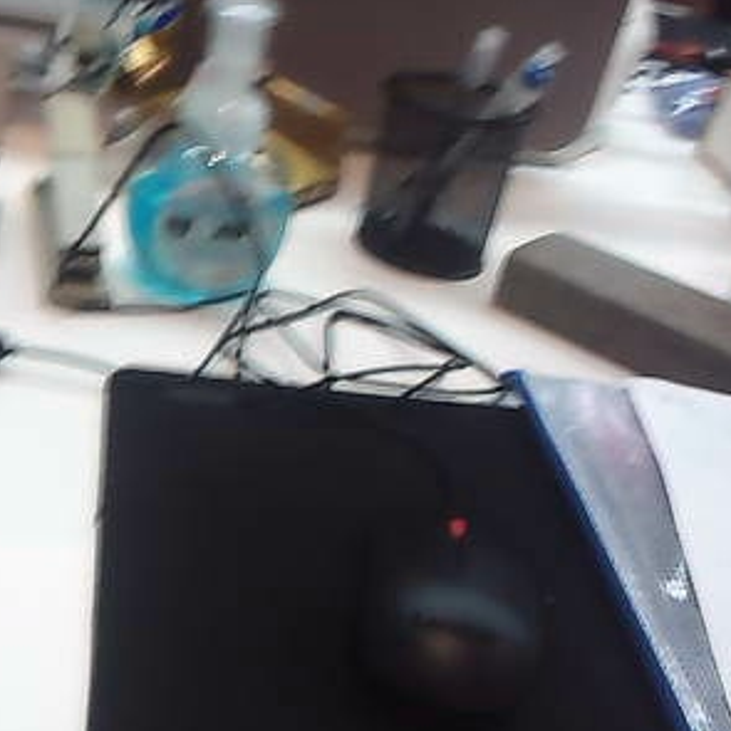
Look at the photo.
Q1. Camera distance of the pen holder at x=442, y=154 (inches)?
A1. 26.0

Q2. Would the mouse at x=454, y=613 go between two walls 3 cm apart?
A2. No

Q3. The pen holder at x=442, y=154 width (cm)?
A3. 7.7

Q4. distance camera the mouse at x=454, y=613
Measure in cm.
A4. 37.1

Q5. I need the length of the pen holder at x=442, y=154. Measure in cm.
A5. 11.4

